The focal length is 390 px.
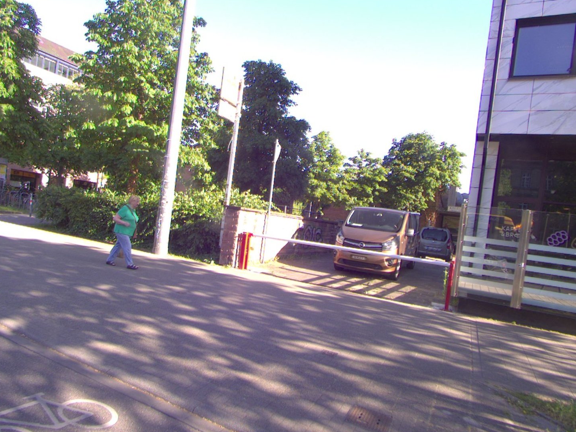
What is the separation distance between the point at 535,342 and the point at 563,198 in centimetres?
1007

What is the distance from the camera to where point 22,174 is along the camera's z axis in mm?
57572

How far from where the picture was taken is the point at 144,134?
12970 mm

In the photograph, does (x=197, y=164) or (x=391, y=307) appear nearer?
(x=391, y=307)

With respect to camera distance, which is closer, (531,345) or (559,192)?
(531,345)

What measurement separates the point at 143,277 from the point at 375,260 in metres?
6.06

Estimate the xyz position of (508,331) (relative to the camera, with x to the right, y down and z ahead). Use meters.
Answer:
(3.78, 1.92, 6.97)

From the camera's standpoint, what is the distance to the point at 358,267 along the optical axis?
10911mm

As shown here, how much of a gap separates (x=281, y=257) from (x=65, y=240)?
21.8ft

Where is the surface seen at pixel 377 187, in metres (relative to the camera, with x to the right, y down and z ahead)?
(7.71, -2.36, 34.68)

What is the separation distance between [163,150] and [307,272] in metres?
6.54

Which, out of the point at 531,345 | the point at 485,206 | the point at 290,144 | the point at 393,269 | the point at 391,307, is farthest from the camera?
the point at 290,144

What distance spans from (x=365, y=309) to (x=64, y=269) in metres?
5.85

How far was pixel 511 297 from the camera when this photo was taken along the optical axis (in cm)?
780

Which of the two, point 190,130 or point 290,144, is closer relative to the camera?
point 190,130

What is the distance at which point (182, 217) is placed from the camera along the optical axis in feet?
38.5

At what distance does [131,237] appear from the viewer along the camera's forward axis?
27.8ft

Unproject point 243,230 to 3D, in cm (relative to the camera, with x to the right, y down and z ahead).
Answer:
(-122, 37, 1059)

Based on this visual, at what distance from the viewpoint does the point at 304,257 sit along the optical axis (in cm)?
1379

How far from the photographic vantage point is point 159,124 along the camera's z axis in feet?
46.1

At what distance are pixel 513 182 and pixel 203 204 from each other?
9662 millimetres

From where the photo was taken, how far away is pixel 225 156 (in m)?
23.1

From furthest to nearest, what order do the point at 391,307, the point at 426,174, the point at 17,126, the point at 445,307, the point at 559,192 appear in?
the point at 426,174 > the point at 17,126 > the point at 559,192 > the point at 445,307 > the point at 391,307
